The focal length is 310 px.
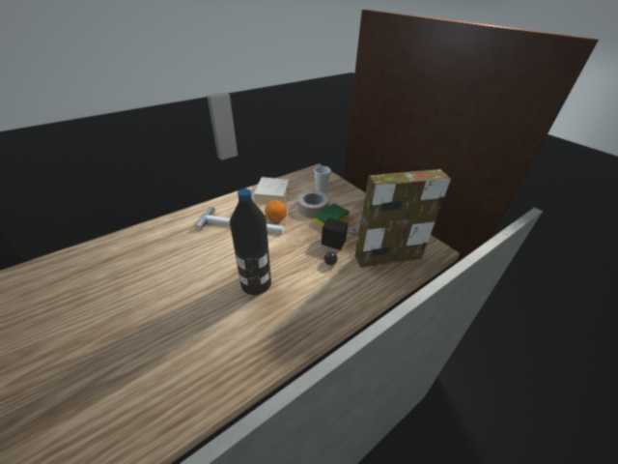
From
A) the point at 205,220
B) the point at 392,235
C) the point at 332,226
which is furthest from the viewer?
the point at 205,220

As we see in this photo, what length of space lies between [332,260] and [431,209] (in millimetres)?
315

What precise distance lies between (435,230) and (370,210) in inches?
23.45

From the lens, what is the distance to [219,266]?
0.937 meters

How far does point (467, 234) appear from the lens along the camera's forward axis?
3.811 ft

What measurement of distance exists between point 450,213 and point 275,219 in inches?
26.60

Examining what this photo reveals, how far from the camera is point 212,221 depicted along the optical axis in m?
1.080

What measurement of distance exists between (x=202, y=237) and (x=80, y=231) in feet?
6.377

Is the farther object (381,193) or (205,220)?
(205,220)

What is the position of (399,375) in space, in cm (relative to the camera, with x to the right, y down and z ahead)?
(23.4, 37.1, 79.4)

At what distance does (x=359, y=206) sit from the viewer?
3.934 ft

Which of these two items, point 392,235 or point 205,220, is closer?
point 392,235

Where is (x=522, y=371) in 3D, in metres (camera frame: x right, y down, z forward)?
(1.125, 0.734, 1.613)

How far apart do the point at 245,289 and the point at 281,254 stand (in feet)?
0.592

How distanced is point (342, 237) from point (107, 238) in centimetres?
77.8

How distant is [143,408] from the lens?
2.064 ft

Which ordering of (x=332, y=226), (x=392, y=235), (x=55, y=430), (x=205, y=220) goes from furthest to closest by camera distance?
(x=205, y=220) > (x=332, y=226) > (x=392, y=235) > (x=55, y=430)

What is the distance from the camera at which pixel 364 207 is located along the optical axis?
2.789ft

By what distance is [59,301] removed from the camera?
32.48 inches

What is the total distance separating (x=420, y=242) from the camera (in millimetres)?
929

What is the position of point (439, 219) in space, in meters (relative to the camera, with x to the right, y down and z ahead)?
(0.530, -0.049, 1.240)

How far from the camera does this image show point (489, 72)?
905 millimetres
